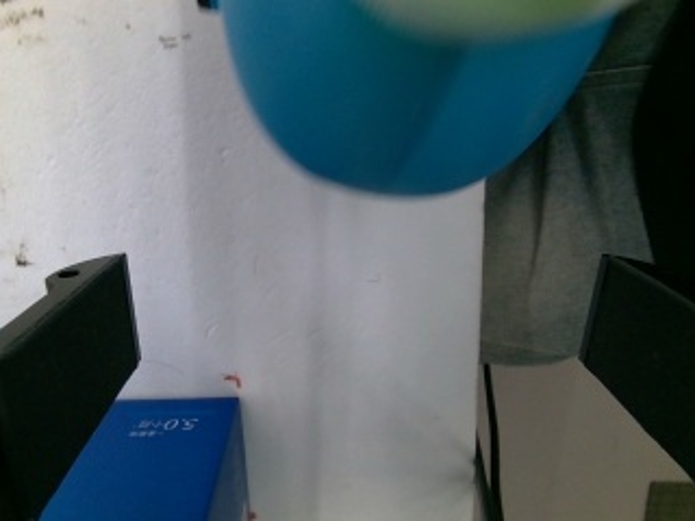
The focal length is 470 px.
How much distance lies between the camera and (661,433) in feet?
0.272

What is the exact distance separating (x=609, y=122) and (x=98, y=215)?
345 millimetres

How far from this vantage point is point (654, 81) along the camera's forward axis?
12.83 inches

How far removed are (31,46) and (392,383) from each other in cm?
26.4

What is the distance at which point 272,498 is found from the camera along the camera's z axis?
29.4 cm

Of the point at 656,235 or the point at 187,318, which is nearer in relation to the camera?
the point at 187,318

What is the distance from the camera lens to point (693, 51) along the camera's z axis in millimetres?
308

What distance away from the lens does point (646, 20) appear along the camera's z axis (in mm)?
326

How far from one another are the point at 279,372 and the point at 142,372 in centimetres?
8.0

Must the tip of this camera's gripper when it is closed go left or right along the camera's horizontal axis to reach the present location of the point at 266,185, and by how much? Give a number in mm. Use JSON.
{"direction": "left", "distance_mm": 46}

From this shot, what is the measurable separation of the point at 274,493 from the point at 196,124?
8.91 inches

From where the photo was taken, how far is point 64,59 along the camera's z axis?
22.9 cm

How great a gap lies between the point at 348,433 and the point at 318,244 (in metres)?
0.118

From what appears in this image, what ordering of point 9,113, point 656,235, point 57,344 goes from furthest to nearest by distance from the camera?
point 656,235, point 9,113, point 57,344

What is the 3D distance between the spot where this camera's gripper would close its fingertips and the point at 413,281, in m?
0.158

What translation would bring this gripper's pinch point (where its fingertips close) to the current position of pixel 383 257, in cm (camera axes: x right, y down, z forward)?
(1.7, -0.9, 15.0)

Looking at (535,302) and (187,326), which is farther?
(535,302)

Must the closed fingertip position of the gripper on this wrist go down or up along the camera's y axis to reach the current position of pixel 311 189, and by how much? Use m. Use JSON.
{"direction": "up", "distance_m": 0.045}

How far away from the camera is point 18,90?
230mm

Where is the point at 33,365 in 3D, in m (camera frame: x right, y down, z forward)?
(-0.045, 0.015, 0.065)

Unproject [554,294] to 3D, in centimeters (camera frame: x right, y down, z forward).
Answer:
(15.1, 2.5, 35.4)

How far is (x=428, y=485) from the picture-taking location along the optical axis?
299mm

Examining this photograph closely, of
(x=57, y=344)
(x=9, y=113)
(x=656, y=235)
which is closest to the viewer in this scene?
(x=57, y=344)

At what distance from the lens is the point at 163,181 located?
24.6cm

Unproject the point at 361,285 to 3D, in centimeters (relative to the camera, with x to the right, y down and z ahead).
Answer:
(0.7, 1.4, 26.6)

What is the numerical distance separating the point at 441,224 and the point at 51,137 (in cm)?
21.3

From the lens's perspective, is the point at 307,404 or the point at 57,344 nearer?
the point at 57,344
